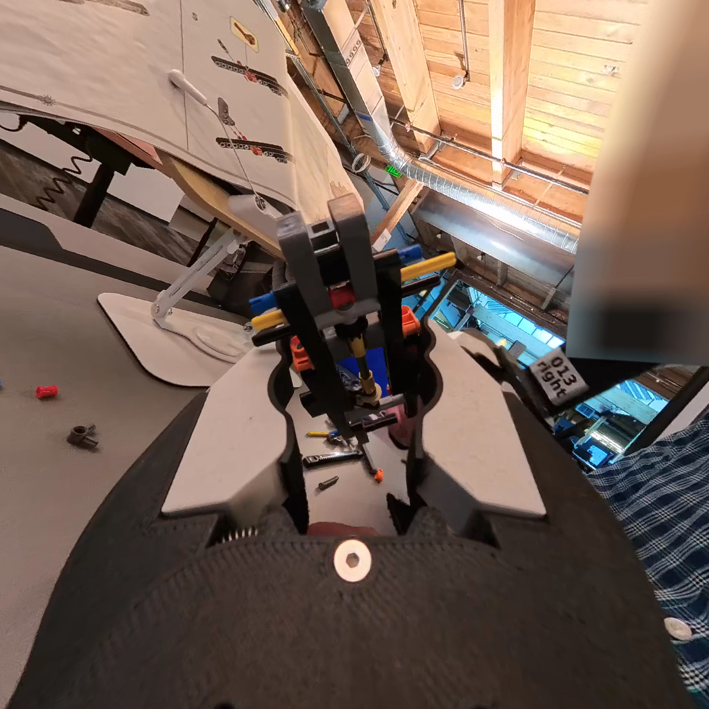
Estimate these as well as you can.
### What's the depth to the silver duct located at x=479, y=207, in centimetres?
approx. 386.7cm

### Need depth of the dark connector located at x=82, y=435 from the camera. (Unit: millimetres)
approx. 174mm

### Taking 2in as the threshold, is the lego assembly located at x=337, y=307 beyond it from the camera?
yep

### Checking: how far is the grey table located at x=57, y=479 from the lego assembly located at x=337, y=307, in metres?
approx. 0.176m

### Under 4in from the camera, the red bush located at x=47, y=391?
nope

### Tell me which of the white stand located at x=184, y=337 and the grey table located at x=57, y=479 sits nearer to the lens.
the grey table

